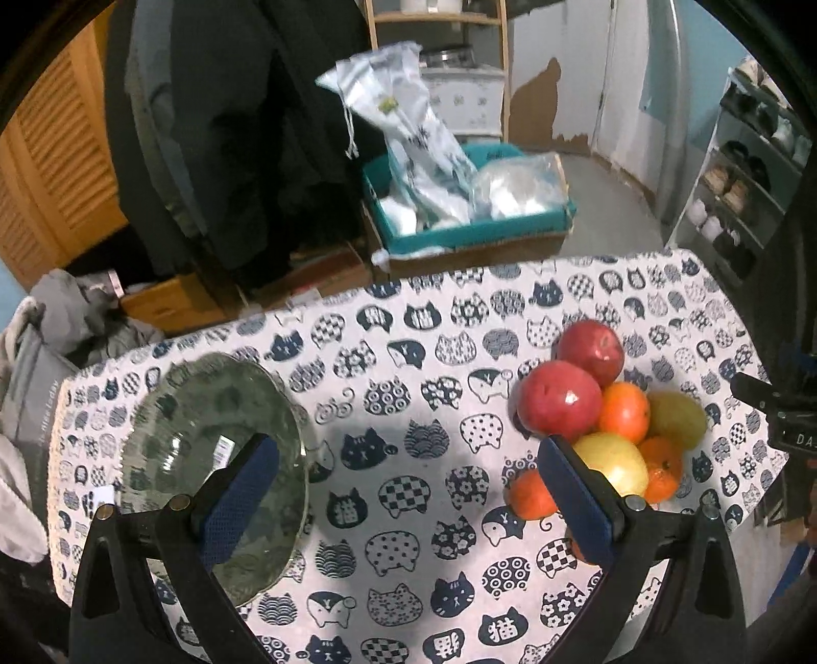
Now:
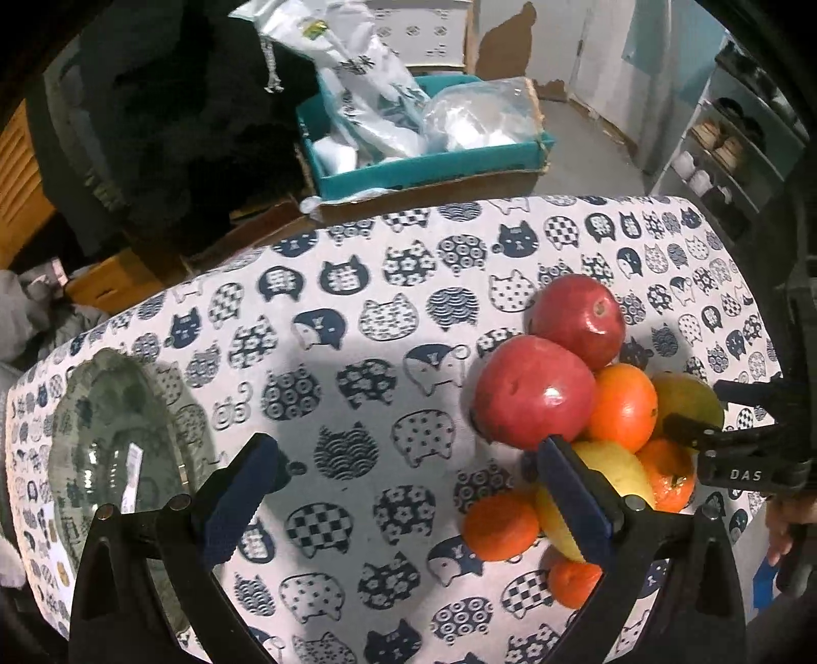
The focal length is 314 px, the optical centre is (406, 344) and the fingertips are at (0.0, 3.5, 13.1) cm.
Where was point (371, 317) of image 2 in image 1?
[443, 347]
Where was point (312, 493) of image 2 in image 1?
[401, 468]
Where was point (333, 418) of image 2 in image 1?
[418, 415]
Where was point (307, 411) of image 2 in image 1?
[400, 410]
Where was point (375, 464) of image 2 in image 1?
[447, 449]
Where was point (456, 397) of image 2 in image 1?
[504, 405]
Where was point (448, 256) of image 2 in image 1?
[497, 305]
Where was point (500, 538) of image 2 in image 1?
[535, 509]
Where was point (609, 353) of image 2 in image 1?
[612, 374]
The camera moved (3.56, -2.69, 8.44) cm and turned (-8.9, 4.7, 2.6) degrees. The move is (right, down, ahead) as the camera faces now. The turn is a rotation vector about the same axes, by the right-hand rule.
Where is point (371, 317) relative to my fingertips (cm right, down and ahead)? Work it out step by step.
Match in image 1: (443, 347)
Lens distortion: small
Without the rotation = (443, 347) rotated by (8.9, -4.7, -2.6) degrees = (416, 297)
Shift in x = 416 - 371 = 45 px
Pixels from centre = 416 - 406 = 10 px
Depth = (focal length * move right - pixels from centre * move ahead) / shift = (314 * 3.56 - 10 * 8.44) / 45 = (1117.84 - 84.4) / 45 = 1033.44 / 45 = 23.0 cm
Right of the camera = (x - centre x) * depth / focal length = (371 - 406) * 23.0 / 314 = -2.6 cm
Down from the camera = (y - centre y) * depth / focal length = (317 - 344) * 23.0 / 314 = -2.0 cm
Offset = (right, down, depth) - fingertips = (-2.6, -2.0, 23.0) - (0.0, 3.5, 13.1) = (-2.6, -5.5, 9.9) cm
Would closing now pinch that exact spot? no
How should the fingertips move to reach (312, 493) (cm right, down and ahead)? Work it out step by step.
Match in image 1: (401, 468)
Lens distortion: too large to triangulate
Depth by eye ≈ 16.8 cm
Right of the camera ≈ -5.6 cm
Down from the camera ≈ 8.9 cm
Offset = (right, down, depth) - fingertips = (-5.6, 8.9, 16.8) - (0.0, 3.5, 13.1) = (-5.6, 5.4, 3.7) cm
Would closing now pinch that exact spot? no
